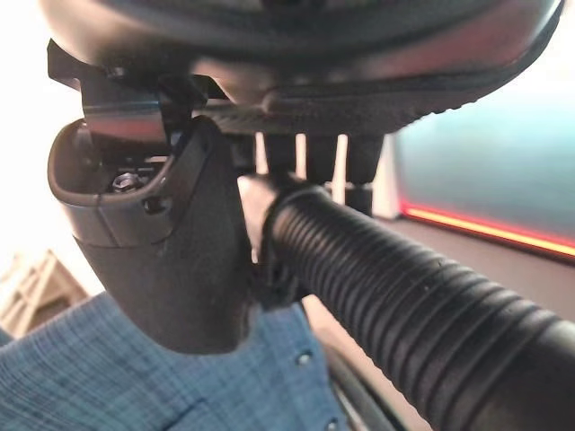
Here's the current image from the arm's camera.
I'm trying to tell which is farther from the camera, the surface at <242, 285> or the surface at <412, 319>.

The surface at <242, 285> is deeper.

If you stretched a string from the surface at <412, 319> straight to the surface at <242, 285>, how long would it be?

~2.1 inches

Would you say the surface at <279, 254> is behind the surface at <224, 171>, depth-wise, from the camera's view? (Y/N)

Y

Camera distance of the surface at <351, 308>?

Close to 2.7 inches.

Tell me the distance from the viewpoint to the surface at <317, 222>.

Somewhere near 3.3 inches.

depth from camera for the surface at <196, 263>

About 2.9 inches from the camera.

